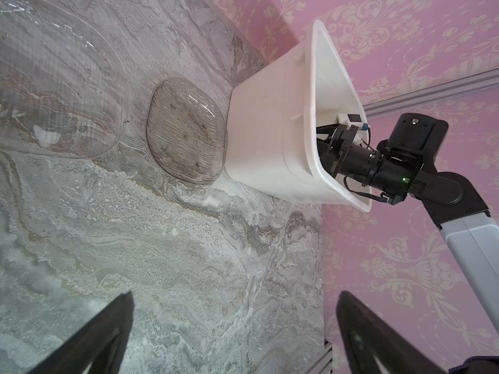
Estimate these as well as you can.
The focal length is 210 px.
Q1. Before approaching the white plastic bin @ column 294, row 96, how far must I move horizontally and vertically to be lined up, in centimeters?
A1. Right 8.6 cm, up 5.8 cm.

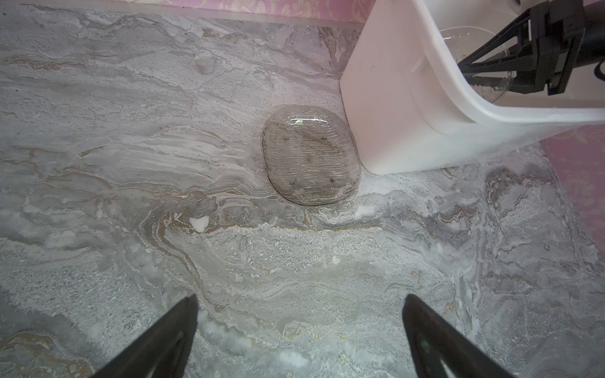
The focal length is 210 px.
Q2. Before approaching the white plastic bin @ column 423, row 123, how far must I move horizontally and vertically to be lined up, in centimeters?
A2. Right 12.9 cm, up 4.3 cm.

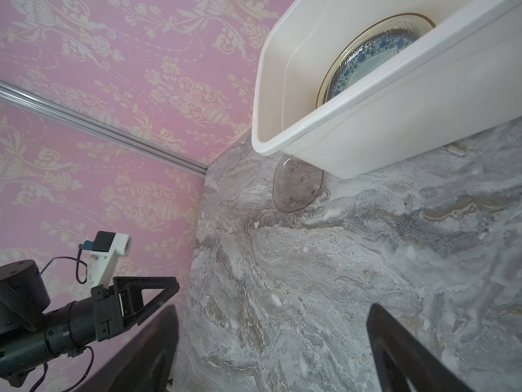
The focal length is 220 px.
Q3. Before approaching the blue-patterned plate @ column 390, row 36, how far must I move horizontally and vertically to be lined up, in centimeters?
A3. Right 17.9 cm, up 13.2 cm.

